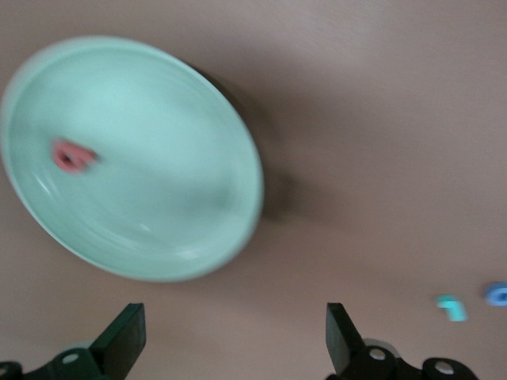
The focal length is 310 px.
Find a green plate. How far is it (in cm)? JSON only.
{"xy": [198, 205], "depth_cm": 26.8}
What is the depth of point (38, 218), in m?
0.258
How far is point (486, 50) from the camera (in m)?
0.206
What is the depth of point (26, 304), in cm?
34.6
